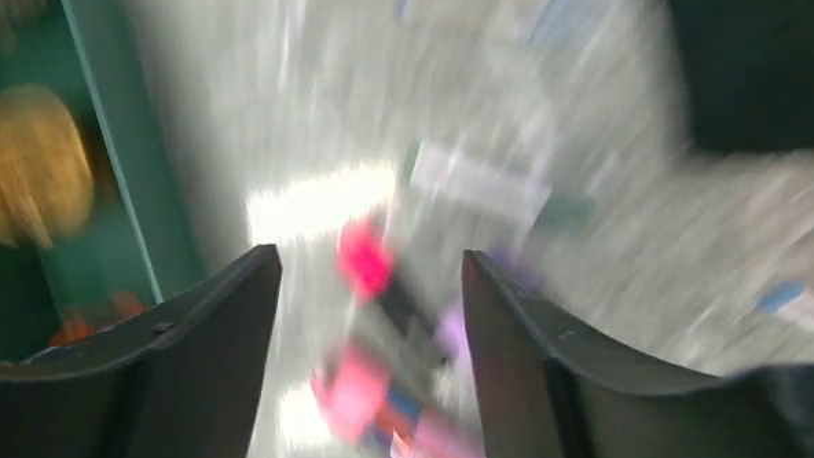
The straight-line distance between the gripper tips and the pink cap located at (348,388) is 8.3 in.
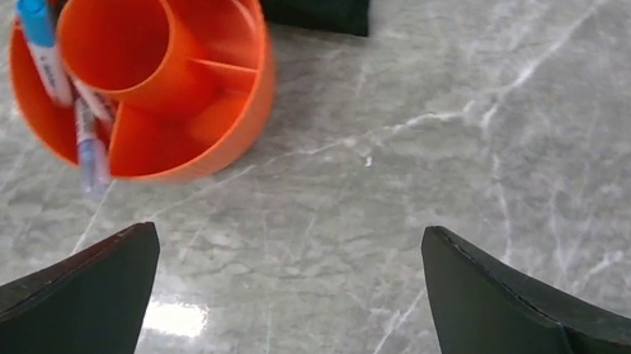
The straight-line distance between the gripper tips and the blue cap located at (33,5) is 6.3 in.
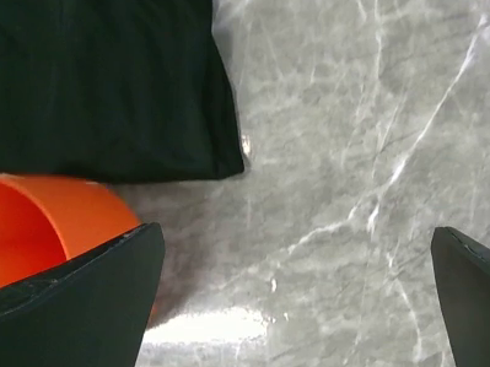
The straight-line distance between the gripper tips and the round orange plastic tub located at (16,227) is 10.4 in.
